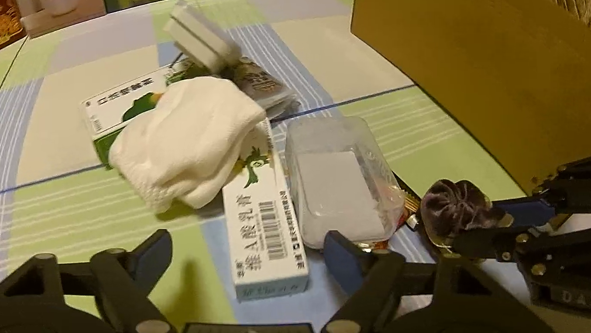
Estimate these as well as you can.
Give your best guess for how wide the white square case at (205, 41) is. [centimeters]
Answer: 3.2 centimeters
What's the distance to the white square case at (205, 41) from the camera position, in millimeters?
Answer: 223 millimeters
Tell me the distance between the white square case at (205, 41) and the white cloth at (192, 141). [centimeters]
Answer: 8.1 centimeters
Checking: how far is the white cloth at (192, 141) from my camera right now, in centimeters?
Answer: 19.0 centimeters
